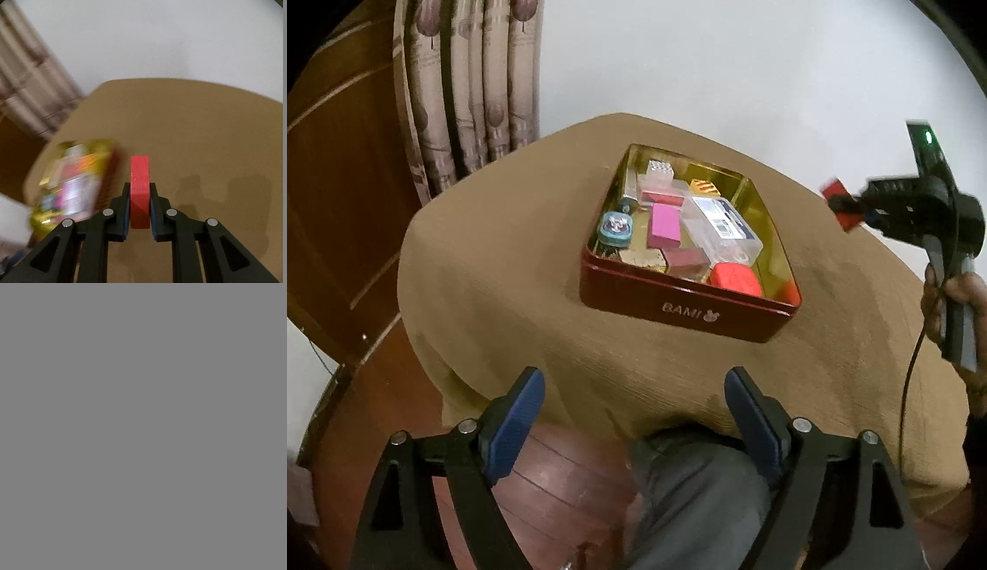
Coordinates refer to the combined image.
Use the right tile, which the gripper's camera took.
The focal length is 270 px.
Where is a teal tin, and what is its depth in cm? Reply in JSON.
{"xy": [615, 227], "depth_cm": 23.8}
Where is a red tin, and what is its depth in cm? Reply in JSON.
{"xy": [688, 310], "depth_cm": 19.8}
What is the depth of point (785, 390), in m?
0.200
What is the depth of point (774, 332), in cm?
20.9
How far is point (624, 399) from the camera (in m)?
0.202
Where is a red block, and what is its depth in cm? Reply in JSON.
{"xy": [736, 277], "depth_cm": 23.3}
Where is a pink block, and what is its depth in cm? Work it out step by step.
Location: (664, 226)
Endpoints: (649, 225), (680, 227)
Size in the image = √((680 - 649)² + (227 - 225)²) = 31 px
True size ≈ 3.2 cm
Depth = focal length · true size / size in the image = 270 · 3.2 / 31 = 27.9 cm
